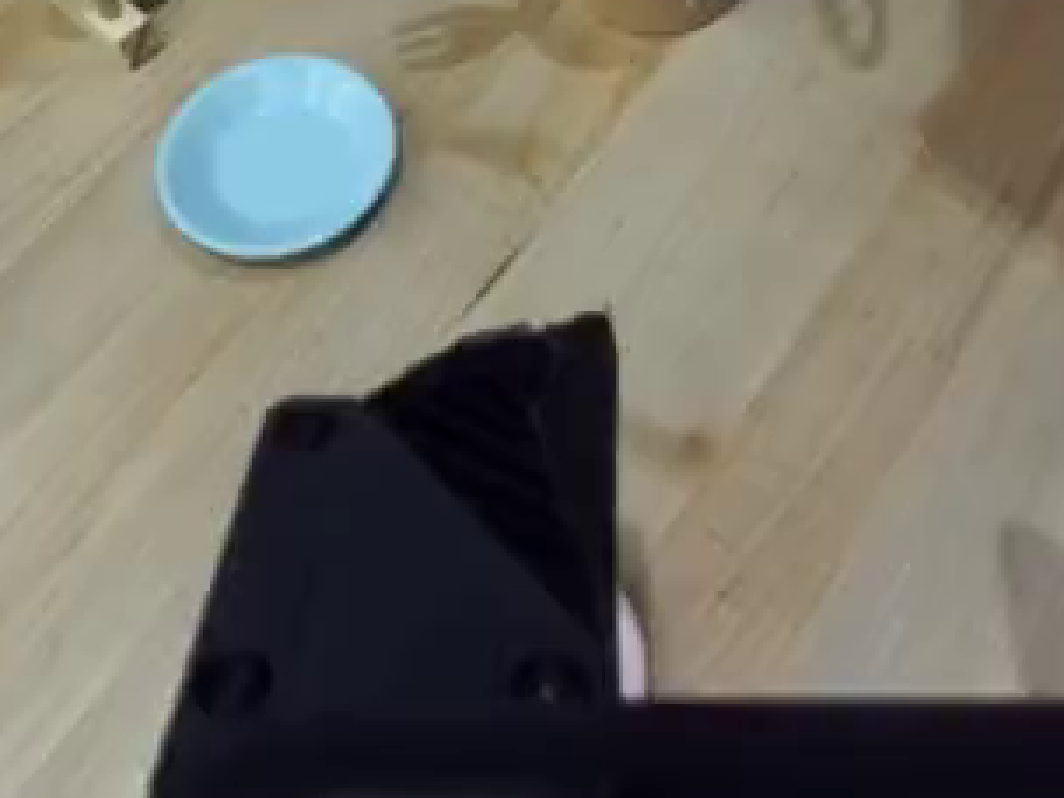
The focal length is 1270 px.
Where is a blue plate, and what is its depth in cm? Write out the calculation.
Position in the image: (274, 155)
Edge pixels: (157, 182), (394, 134)
Apparent size = √((394 − 157)² + (182 − 134)²) = 242 px
True size ≈ 7.8 cm
Distance from the camera = focal length × true size / apparent size = 1270 × 7.8 / 242 = 40.9 cm
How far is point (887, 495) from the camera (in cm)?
36.8
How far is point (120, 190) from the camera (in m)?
0.430
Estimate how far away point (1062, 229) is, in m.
0.408
